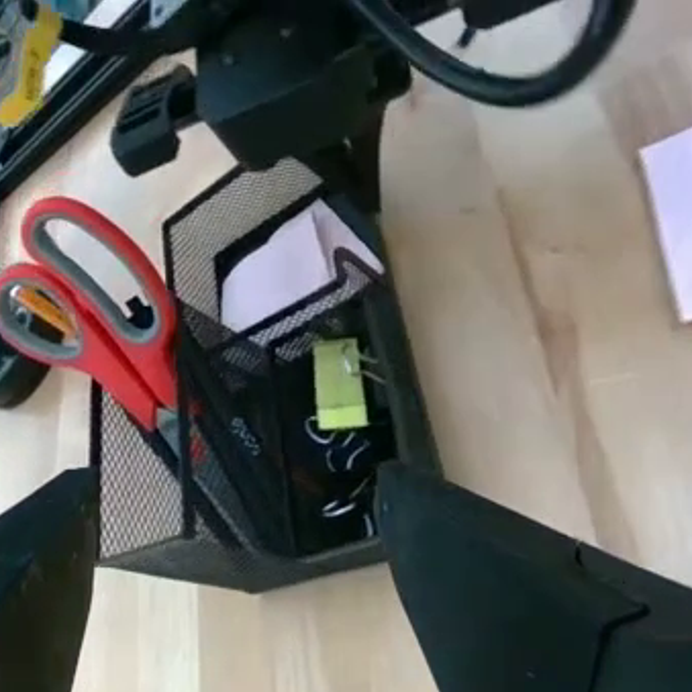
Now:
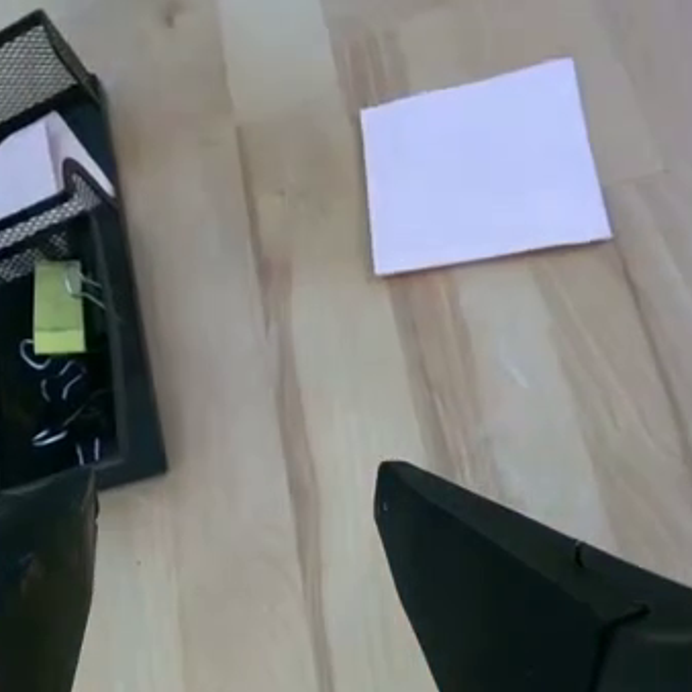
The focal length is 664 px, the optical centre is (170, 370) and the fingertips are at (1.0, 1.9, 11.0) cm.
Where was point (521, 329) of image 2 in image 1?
out of view
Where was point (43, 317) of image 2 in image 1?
[325, 395]
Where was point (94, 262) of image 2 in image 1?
[370, 339]
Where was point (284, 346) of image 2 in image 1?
[579, 407]
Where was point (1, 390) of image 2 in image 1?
[290, 464]
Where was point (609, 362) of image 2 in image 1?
out of view
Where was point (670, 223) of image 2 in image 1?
out of view
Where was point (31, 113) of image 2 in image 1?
[298, 204]
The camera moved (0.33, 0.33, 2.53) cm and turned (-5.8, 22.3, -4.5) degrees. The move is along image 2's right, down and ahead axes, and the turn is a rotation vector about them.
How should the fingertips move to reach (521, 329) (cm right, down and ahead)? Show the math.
Same point in image 1: out of view, so can't triangulate
Estimated depth ≈ 21.5 cm
Right of the camera = (x - centre x) × depth / focal length = (521 - 170) × 21.5 / 664 = 11.4 cm
Down from the camera = (y - centre y) × depth / focal length = (329 - 370) × 21.5 / 664 = -1.3 cm
Offset = (right, down, depth) - fingertips = (11.4, -1.3, 21.5) - (1.0, 1.9, 11.0) = (10.4, -3.2, 10.5) cm
If I closed now, would that point be between the fingertips? no
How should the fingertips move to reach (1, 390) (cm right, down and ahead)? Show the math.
Same point in image 1: (290, 464)
Lens distortion: small, but the parallax is too slight for a reliable depth
Estimated depth ≈ 26.9 cm
Right of the camera = (x - centre x) × depth / focal length = (1 - 170) × 26.9 / 664 = -6.8 cm
Down from the camera = (y - centre y) × depth / focal length = (390 - 370) × 26.9 / 664 = 0.8 cm
Offset = (right, down, depth) - fingertips = (-6.8, 0.8, 26.9) - (1.0, 1.9, 11.0) = (-7.8, -1.1, 15.9) cm
If I closed now, would that point be between the fingertips? no
